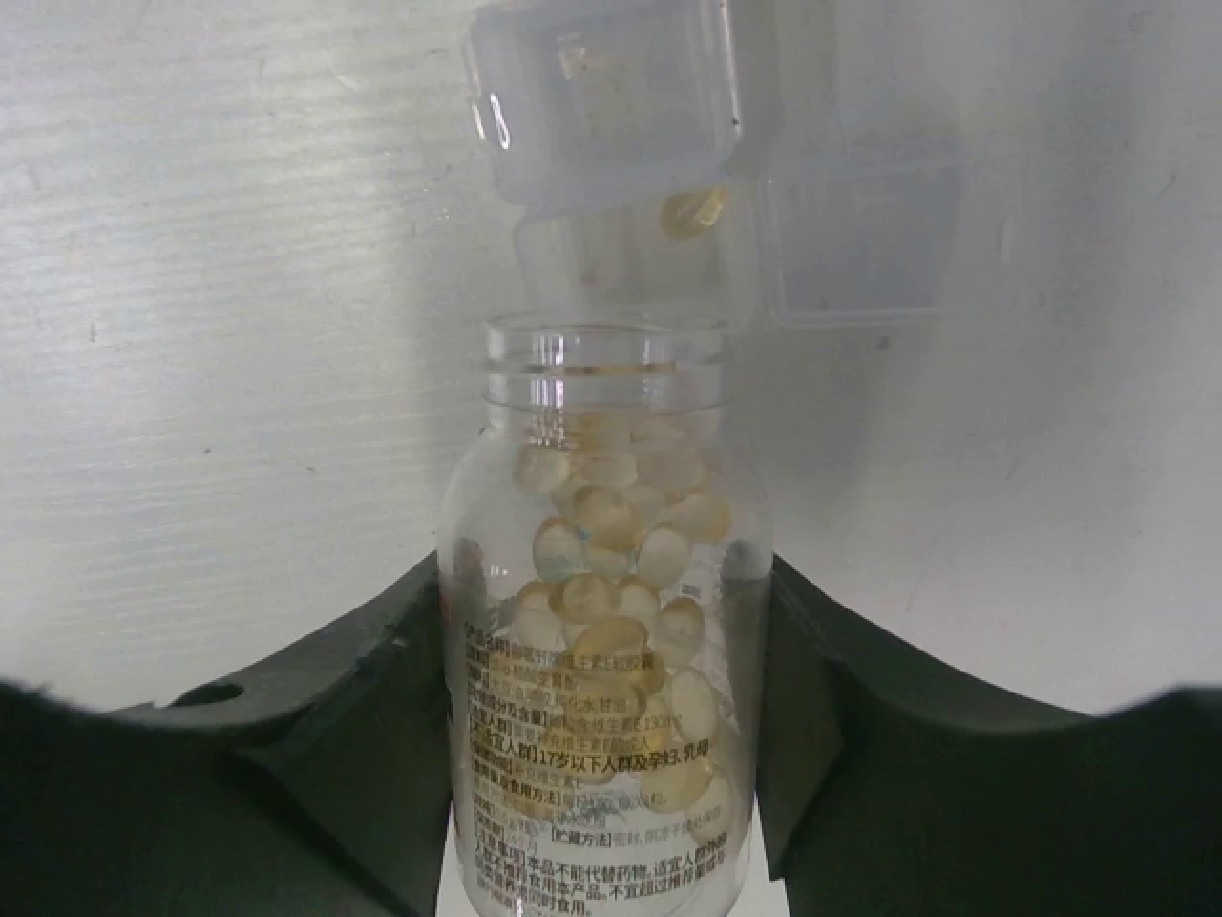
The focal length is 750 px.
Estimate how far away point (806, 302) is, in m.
0.15
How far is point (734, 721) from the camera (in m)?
0.11
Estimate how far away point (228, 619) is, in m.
0.20
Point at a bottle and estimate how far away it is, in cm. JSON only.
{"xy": [604, 553], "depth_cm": 9.9}
